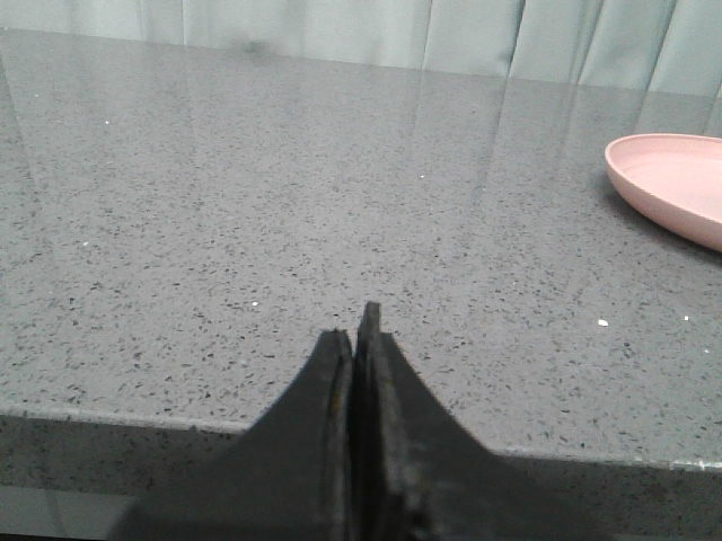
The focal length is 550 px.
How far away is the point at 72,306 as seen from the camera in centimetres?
23.5

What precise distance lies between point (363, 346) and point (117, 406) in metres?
0.116

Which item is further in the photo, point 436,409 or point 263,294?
point 263,294

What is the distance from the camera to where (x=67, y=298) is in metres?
0.239

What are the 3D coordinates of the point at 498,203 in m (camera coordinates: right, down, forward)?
(0.091, -0.028, 0.369)

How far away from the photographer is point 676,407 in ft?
0.695

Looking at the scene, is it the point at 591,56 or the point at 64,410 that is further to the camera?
the point at 591,56

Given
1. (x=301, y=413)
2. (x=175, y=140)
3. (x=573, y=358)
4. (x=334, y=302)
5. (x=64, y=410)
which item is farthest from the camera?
(x=175, y=140)

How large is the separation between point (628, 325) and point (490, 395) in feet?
0.302

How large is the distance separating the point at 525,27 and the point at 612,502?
0.651 metres

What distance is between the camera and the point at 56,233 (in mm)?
285

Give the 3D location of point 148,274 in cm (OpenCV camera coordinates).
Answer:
(-10.0, 1.4, 26.0)

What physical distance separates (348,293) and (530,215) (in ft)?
0.512

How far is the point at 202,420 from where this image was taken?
18.6 cm

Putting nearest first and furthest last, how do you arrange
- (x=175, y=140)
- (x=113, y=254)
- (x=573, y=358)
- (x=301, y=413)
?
1. (x=301, y=413)
2. (x=573, y=358)
3. (x=113, y=254)
4. (x=175, y=140)

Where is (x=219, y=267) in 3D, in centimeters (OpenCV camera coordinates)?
(-7.0, 1.1, 27.0)

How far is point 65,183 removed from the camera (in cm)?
33.9

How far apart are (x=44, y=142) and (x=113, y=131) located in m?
0.050

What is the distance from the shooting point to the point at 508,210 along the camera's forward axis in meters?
0.361

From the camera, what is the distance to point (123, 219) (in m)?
0.306

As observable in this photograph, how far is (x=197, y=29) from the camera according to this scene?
730 millimetres

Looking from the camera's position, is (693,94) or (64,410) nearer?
(64,410)

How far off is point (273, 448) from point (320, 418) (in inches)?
0.41
